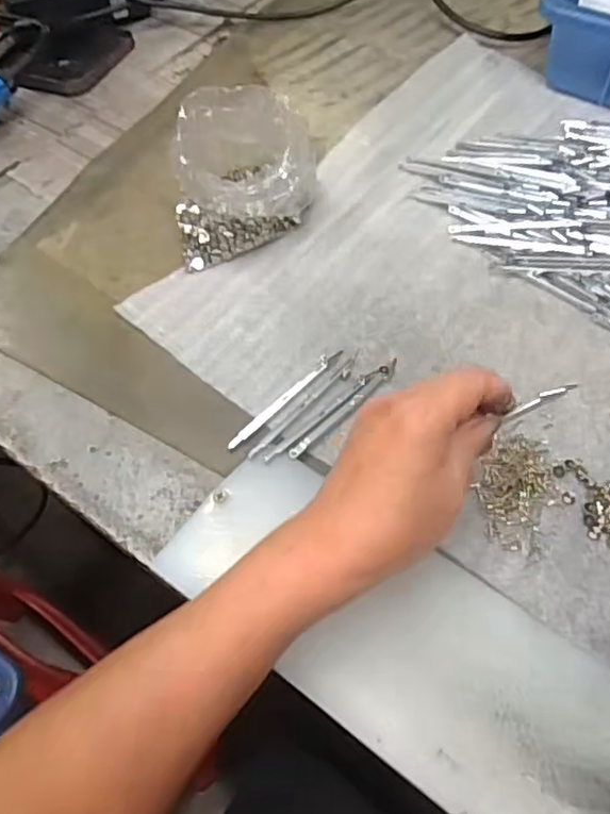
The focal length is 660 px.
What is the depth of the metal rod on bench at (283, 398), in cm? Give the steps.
Edges: (226, 449), (344, 351)
True size ≈ 9.4 cm
Size in pixels = √((344 - 226)² + (449 - 351)²) = 153 px
Distance from the camera = focal length · true size / size in pixels = 660 · 9.4 / 153 = 40.5 cm
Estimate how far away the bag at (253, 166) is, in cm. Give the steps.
Edges: (205, 86), (205, 270)
True size ≈ 12.9 cm
Size in pixels = 270 - 86 = 184 px
Distance from the camera = focal length · true size / size in pixels = 660 · 12.9 / 184 = 46.3 cm
